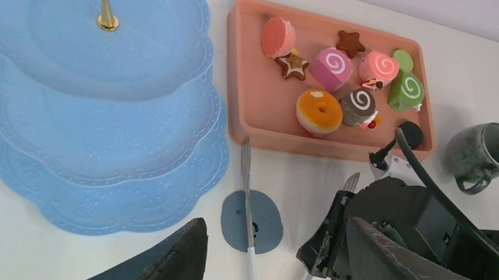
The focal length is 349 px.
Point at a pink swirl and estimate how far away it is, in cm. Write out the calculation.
Location: (334, 68)
Endpoints: (319, 55), (346, 82)
Size in pixels = √((346 - 319)² + (82 - 55)²) = 38 px
Physical size ≈ 5.9 cm
Depth = focal length × physical size / size in pixels = 349 × 5.9 / 38 = 54.2 cm
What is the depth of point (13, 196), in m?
0.377
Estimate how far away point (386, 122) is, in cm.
57.6
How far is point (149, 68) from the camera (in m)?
0.257
